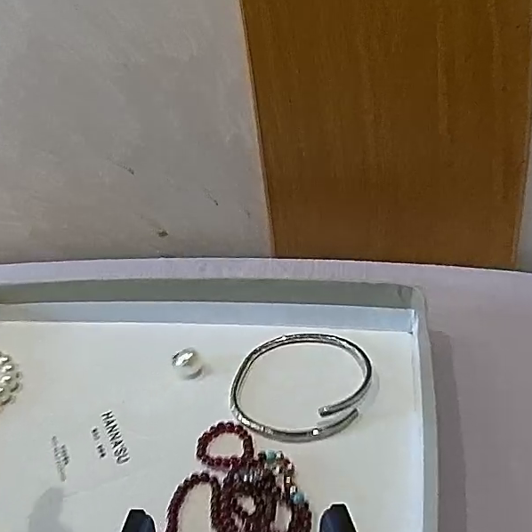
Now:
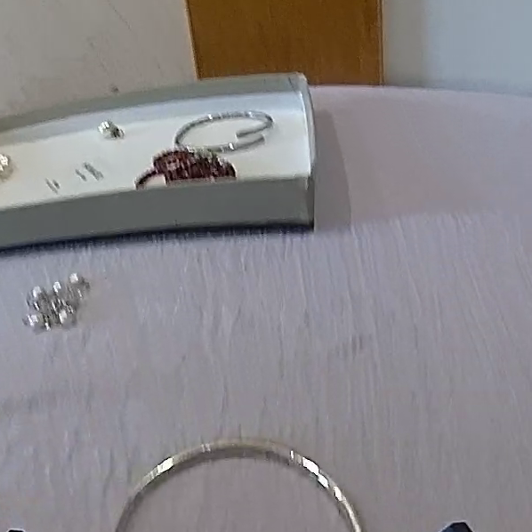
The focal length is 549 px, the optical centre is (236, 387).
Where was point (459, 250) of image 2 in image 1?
out of view
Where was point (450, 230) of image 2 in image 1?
out of view
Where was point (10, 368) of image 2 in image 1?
out of view
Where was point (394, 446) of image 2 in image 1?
out of view
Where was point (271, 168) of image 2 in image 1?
[366, 497]
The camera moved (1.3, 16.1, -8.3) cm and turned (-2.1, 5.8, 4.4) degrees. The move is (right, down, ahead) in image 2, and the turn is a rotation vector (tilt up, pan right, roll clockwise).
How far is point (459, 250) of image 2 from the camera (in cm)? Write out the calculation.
Same point in image 1: out of view, so can't triangulate
Depth ≈ 23.0 cm
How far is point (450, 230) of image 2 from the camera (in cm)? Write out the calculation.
Same point in image 1: out of view, so can't triangulate
Depth ≈ 24.1 cm
